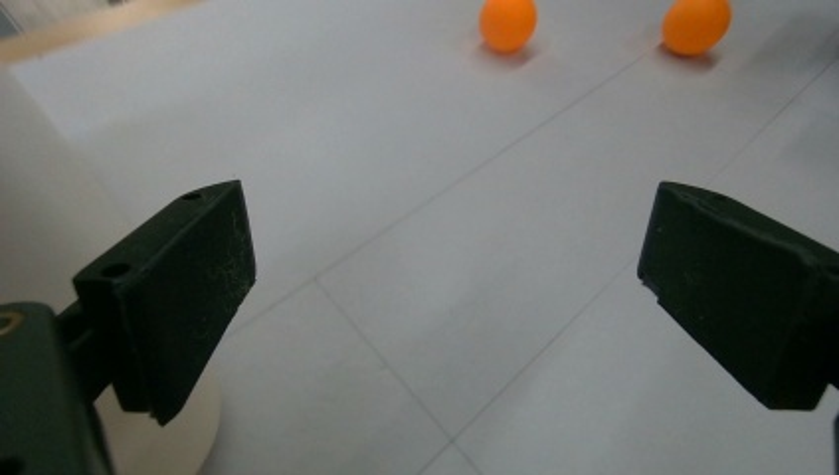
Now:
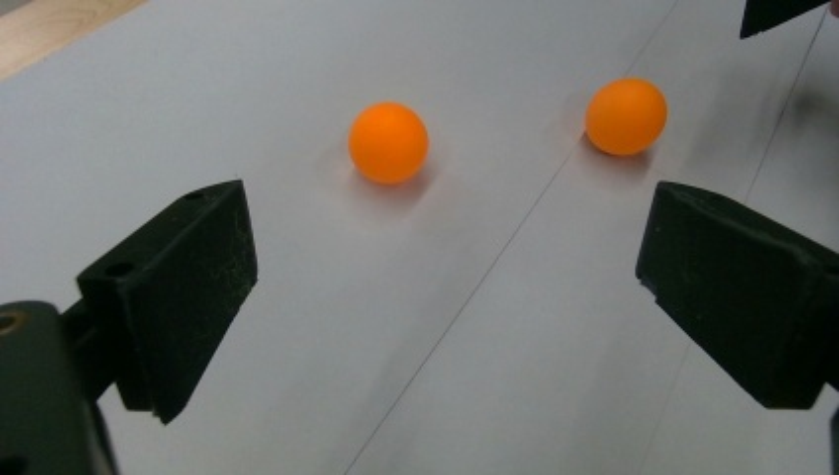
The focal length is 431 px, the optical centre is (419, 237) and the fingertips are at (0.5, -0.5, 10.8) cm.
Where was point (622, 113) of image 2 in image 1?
[691, 16]
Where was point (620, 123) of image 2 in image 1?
[688, 24]
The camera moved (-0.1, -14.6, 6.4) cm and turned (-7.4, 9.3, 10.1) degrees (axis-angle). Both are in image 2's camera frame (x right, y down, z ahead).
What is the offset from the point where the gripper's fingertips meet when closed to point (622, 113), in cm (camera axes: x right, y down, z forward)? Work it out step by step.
Same point in image 1: (691, 16)
Lens distortion: small
Corrected for the turn = (691, 16) rotated by (7.4, -9.3, -10.1) degrees = (573, -78)
Parallax in y = -78 - 113 = -191 px
Pixels from centre = -78 - 237 = -315 px
Depth = (focal length * move down - pixels from centre * move ahead) / parallax = (431 * (-14.6) - (-315) * 6.4) / (-191) = (-6292.6 - (-2016)) / (-191) = -4276.6 / (-191) = 22.4 cm
Right of the camera = (x - centre x) * depth / focal length = (622 - 419) * 22.4 / 431 = 10.6 cm
Down from the camera = (y - centre y) * depth / focal length = (113 - 237) * 22.4 / 431 = -6.4 cm
From the fingertips = (right, down, depth) - fingertips = (10.6, -6.4, 22.4) - (0.5, -0.5, 10.8) = (10.1, -5.9, 11.6) cm
Between the fingers? no
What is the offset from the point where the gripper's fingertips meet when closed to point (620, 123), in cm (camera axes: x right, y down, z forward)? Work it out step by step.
Same point in image 1: (688, 24)
Lens distortion: small
Corrected for the turn = (688, 24) rotated by (7.4, -9.3, -10.1) degrees = (571, -69)
Parallax in y = -69 - 123 = -192 px
Pixels from centre = -69 - 237 = -306 px
Depth = (focal length * move down - pixels from centre * move ahead) / parallax = (431 * (-14.6) - (-306) * 6.4) / (-192) = (-6292.6 - (-1958.4)) / (-192) = -4334.2 / (-192) = 22.6 cm
Right of the camera = (x - centre x) * depth / focal length = (620 - 419) * 22.6 / 431 = 10.5 cm
Down from the camera = (y - centre y) * depth / focal length = (123 - 237) * 22.6 / 431 = -6.0 cm
From the fingertips = (right, down, depth) - fingertips = (10.5, -6.0, 22.6) - (0.5, -0.5, 10.8) = (10.0, -5.5, 11.8) cm
Between the fingers? no
